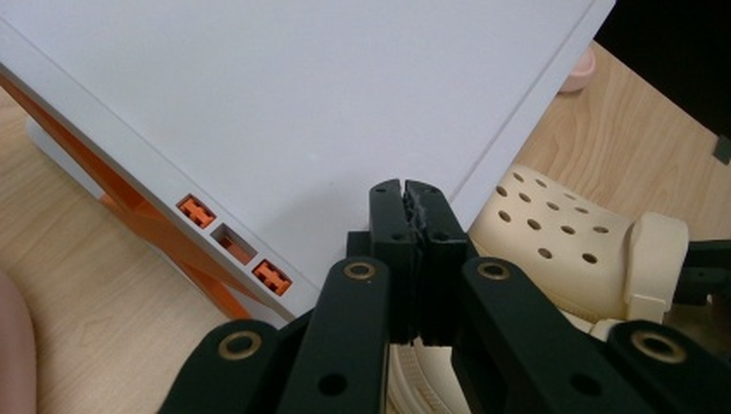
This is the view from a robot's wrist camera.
depth at the surface at column 107, row 383 - 21.6 cm
closer to viewer the surface at column 256, row 161 vs the surface at column 73, row 307 - the surface at column 256, row 161
lens-to-surface at column 178, row 21 distance - 12.7 cm
distance the surface at column 547, row 190 to the surface at column 256, row 161 - 23.4 cm
distant one of the surface at column 669, row 214, the surface at column 547, row 190 - the surface at column 669, row 214
